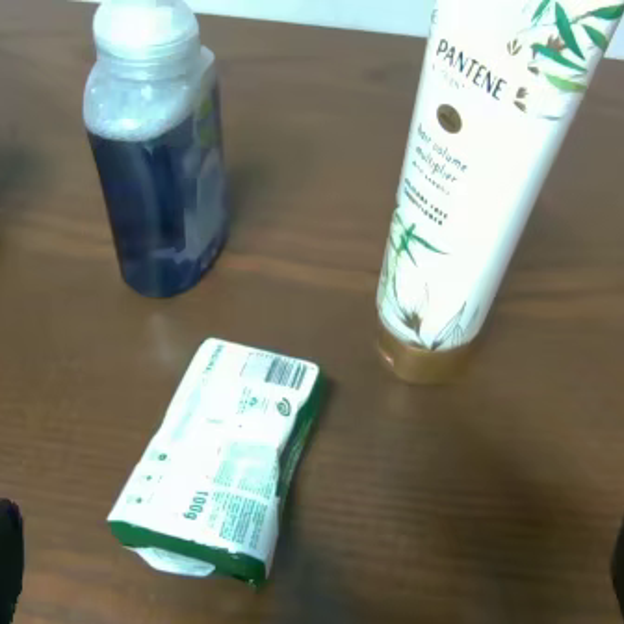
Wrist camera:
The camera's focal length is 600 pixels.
From the viewpoint of someone looking back toward the camera, is the white Pantene tube left of the green-white packet at (x=197, y=509)? Return JSON.
Answer: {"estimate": "yes"}
From the camera's view, which side of the green-white packet at (x=197, y=509) should you push, right or left, to slide it toward the white Pantene tube? Return JSON.
Answer: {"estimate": "left"}
